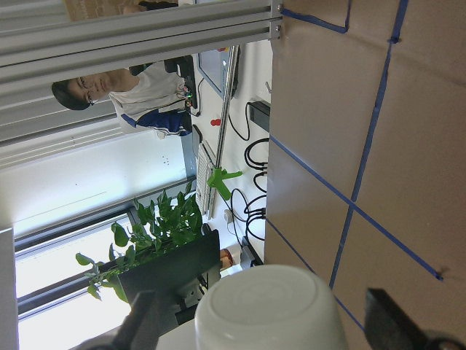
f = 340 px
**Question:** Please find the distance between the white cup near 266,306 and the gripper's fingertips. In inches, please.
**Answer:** 1.2 in.

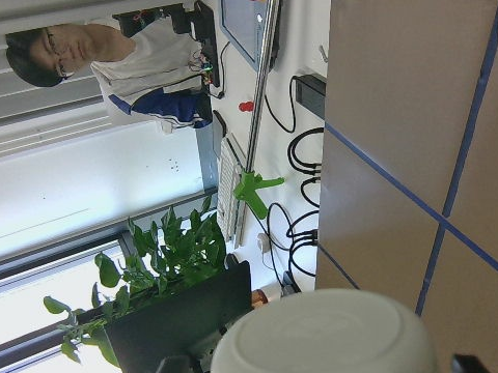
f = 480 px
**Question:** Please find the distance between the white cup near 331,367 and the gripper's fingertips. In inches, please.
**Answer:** 1.3 in.

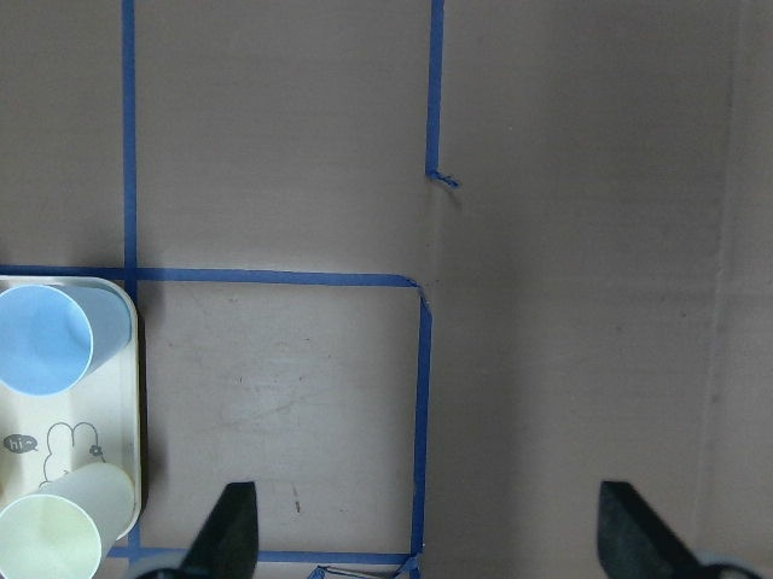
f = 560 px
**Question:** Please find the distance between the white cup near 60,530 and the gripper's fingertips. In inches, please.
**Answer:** 16.6 in.

